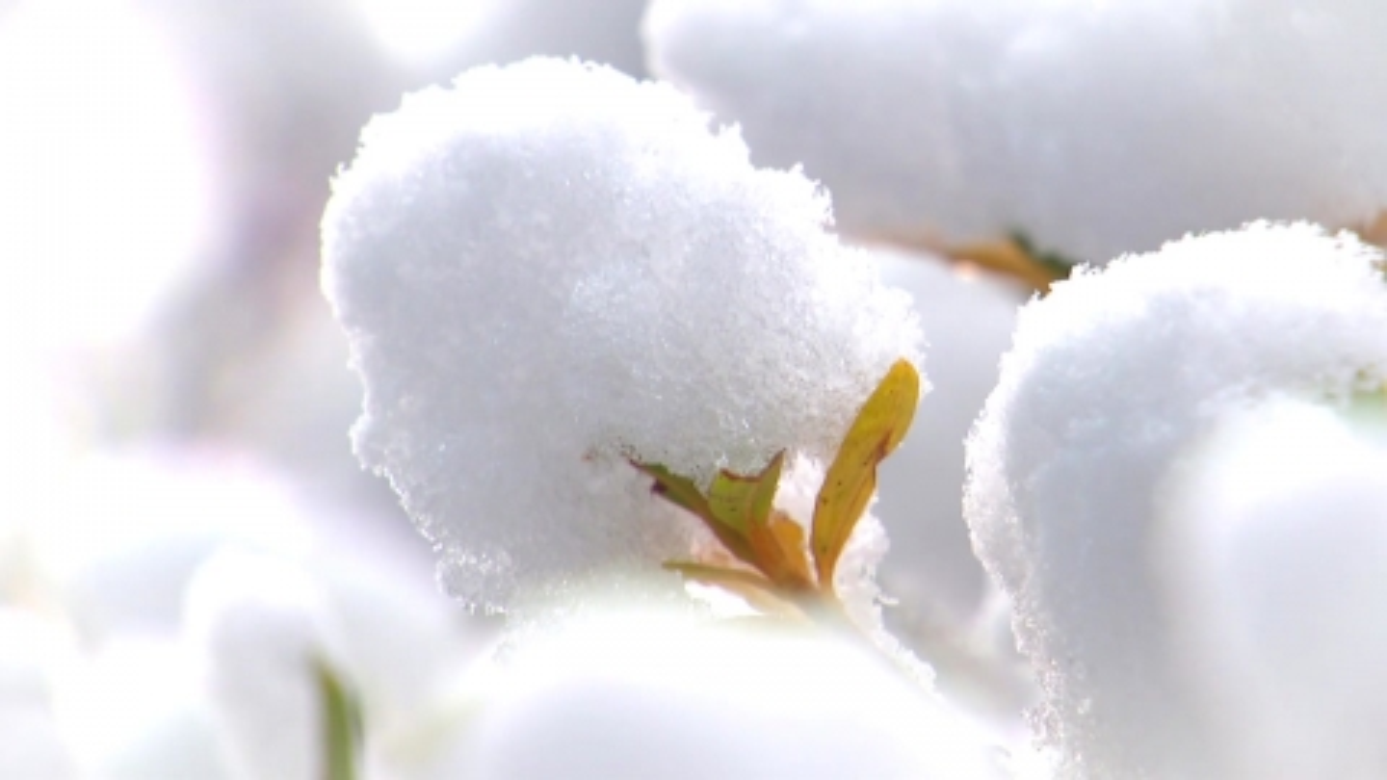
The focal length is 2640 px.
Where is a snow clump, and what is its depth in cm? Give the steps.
Location: (585, 319)
Edge pixels: (325, 290), (914, 353)
Apparent size = √((914 − 325)² + (353 − 290)²) = 592 px
Physical size ≈ 6.2 cm
Distance from the camera = focal length × physical size ÷ apparent size = 2640 × 6.2 ÷ 592 = 27.6 cm
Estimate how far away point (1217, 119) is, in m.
0.315
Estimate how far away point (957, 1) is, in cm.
33.7
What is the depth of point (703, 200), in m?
0.278
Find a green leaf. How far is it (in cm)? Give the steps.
Location: (862, 466)
Edge pixels: (819, 585), (908, 362)
Apparent size = √((908 − 819)² + (585 − 362)²) = 240 px
Physical size ≈ 2.5 cm
Distance from the camera = focal length × physical size ÷ apparent size = 2640 × 2.5 ÷ 240 = 27.5 cm
